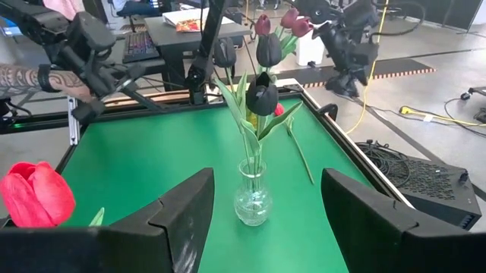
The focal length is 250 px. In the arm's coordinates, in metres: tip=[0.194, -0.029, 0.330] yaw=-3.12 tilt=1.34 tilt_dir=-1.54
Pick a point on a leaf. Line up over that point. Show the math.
Leaf: pixel (279, 120)
Going straight down, the gripper lands: below the picture
Gap right in the picture ≈ 0.028 m
Gap up in the picture ≈ 0.184 m
Picture right, in the arm's axes = (cos(yaw), sin(yaw)) = (cos(-3.12), sin(-3.12)) = (-1.000, -0.022)
Picture up, in the arm's axes = (-sin(yaw), cos(yaw)) = (0.022, -1.000)
Move = gap right × picture right + gap up × picture up = 0.028 × (-1.000, -0.022) + 0.184 × (0.022, -1.000) = (-0.024, -0.185) m
Target = tip + move = (0.194, -0.029) + (-0.024, -0.185) = (0.170, -0.214) m
Distance to move = √((-0.024)² + (-0.185)²) = 0.187 m
Lined up before the move (within 0.02 m)? 0.187 ≥ 0.02, so no
